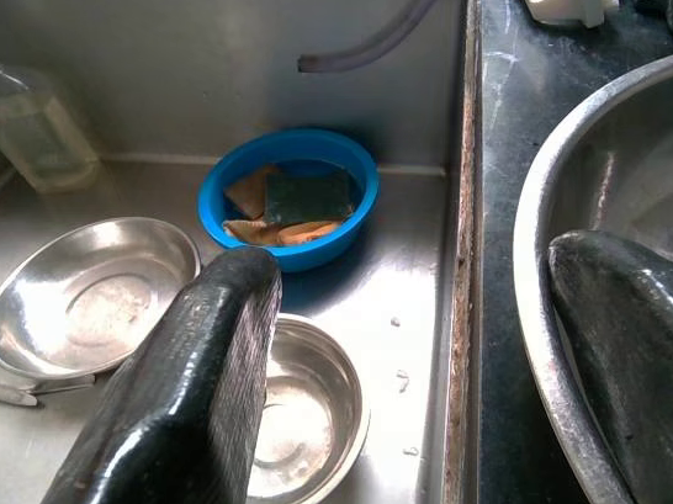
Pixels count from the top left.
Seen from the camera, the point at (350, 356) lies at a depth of 329 millimetres.
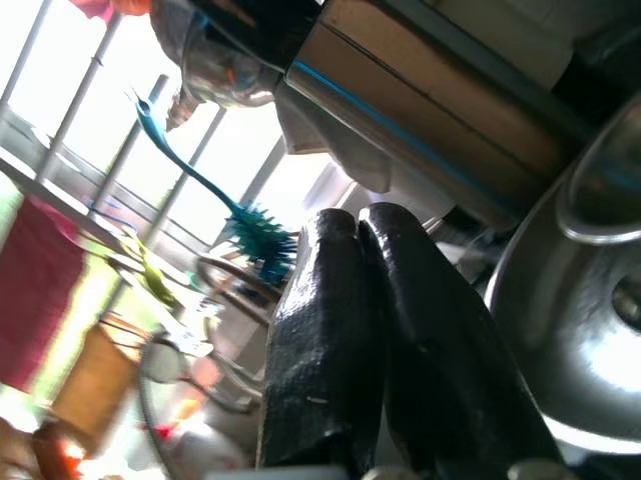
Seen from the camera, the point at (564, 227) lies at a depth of 178 millimetres.
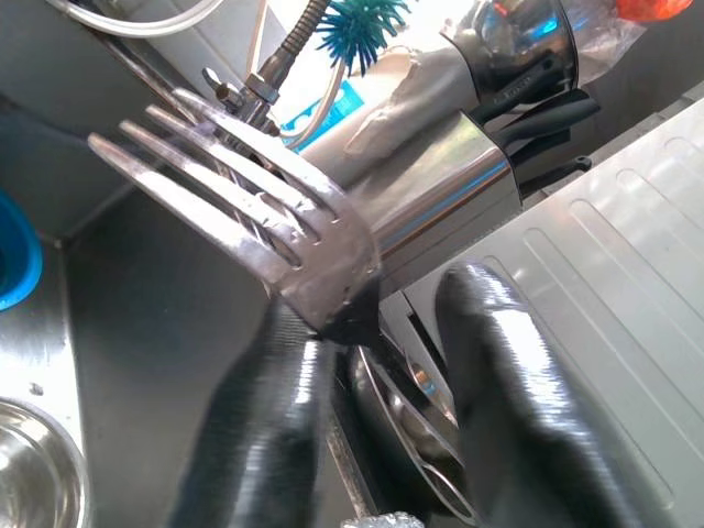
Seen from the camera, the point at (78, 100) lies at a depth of 380 millimetres.
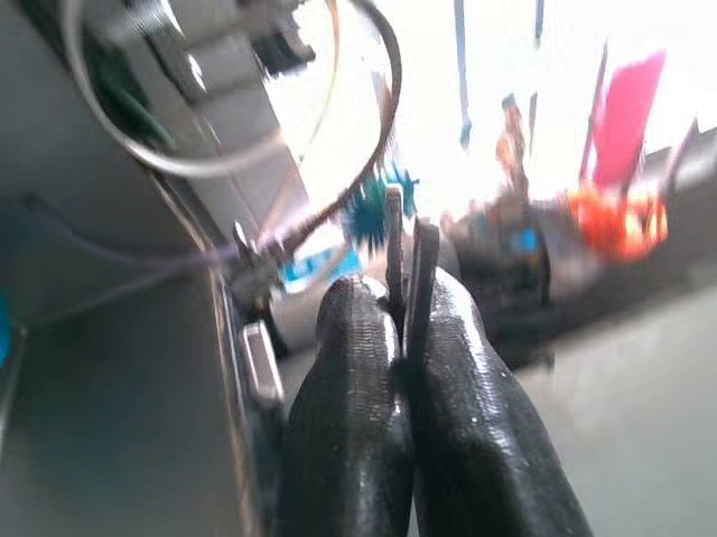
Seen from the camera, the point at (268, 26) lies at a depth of 411 millimetres.
